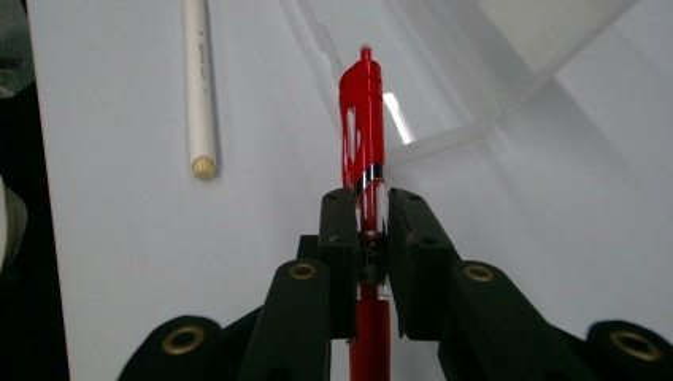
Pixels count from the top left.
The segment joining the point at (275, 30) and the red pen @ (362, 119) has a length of 6.3 inches.
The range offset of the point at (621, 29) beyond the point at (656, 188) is 2.0 inches.
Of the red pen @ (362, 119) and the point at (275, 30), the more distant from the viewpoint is the point at (275, 30).
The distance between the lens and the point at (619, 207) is 7.1 inches.
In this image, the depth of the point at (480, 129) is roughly 7.7 inches.
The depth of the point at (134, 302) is 6.1 inches.
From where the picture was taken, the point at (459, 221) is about 6.9 inches away.
